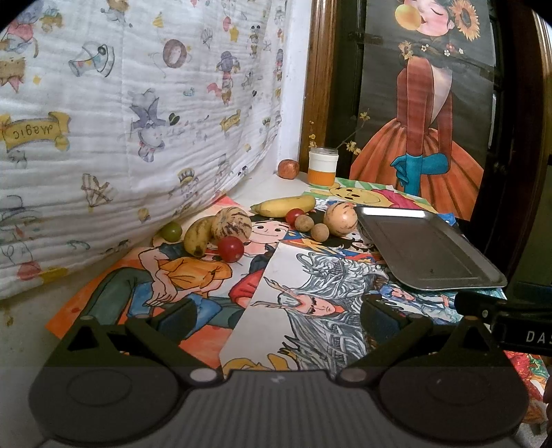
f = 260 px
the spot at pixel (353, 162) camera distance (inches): 37.2
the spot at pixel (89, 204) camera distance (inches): 6.6
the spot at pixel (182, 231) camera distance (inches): 13.4
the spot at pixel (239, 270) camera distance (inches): 11.0
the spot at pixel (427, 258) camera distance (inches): 13.6
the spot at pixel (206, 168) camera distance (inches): 13.2
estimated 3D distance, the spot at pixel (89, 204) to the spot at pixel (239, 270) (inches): 6.7
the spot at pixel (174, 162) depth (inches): 10.4
